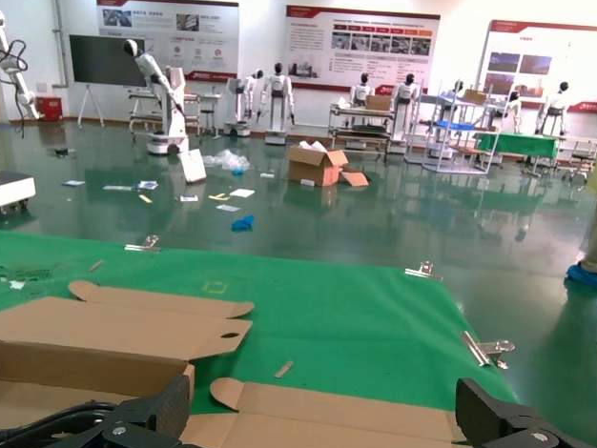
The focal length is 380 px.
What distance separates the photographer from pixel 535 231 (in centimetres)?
344.8

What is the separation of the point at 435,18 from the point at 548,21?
160.6cm

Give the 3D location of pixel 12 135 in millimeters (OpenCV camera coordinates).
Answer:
(-4223, -1305, 5494)

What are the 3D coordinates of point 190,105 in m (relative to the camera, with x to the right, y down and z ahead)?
(-1.905, -2.091, 6.586)

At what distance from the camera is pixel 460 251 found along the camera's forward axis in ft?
9.488

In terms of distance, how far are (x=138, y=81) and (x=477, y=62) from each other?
5.520 meters

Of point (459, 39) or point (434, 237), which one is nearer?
point (434, 237)

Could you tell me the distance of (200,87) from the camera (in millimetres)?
6541

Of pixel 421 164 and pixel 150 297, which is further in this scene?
pixel 421 164

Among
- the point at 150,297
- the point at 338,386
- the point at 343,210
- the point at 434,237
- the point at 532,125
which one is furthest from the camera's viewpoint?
the point at 532,125

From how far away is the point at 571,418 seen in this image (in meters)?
1.369

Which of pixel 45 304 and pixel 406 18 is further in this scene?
pixel 406 18

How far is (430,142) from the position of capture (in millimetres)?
6193

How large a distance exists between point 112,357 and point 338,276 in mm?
447

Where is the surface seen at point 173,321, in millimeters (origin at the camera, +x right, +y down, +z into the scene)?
(-180, 140, 535)

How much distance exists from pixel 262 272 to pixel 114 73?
268.19 inches

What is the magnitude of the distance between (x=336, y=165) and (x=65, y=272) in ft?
12.732

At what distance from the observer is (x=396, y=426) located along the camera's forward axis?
1.342 ft

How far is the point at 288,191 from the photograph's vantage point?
13.487 feet

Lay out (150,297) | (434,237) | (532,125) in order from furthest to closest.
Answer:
(532,125) > (434,237) > (150,297)

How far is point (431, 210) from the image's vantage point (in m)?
3.799

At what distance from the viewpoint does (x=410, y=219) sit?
3.537 metres

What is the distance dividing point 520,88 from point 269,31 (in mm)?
4058
